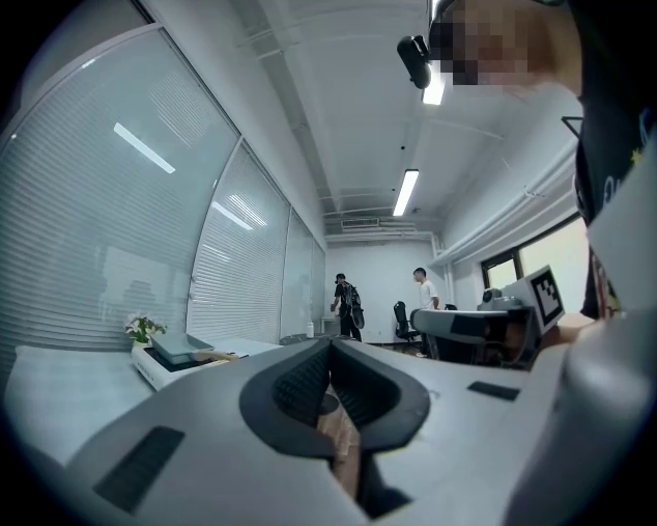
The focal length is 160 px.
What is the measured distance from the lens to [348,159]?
2550 mm

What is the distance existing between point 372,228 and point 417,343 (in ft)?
9.930

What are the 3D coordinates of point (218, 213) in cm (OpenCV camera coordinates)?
(-75.1, -33.9, 91.4)

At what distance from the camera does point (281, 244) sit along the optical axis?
1.843m

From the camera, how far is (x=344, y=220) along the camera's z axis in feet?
12.540

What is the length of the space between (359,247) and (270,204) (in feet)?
10.040

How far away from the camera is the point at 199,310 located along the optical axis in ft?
2.453

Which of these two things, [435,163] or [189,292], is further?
[435,163]

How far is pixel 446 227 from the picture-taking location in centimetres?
342.3

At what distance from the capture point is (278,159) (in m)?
1.678

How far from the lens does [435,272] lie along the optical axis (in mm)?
3636

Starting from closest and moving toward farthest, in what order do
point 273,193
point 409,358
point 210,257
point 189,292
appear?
point 409,358 < point 189,292 < point 210,257 < point 273,193

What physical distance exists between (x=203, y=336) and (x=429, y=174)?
155.05 inches

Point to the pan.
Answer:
(182, 347)

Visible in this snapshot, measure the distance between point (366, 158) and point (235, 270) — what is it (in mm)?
2789

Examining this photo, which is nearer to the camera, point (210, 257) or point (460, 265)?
point (210, 257)

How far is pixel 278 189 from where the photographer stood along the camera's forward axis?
1.761m

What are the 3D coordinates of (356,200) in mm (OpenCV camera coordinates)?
(705, -1544, 3694)
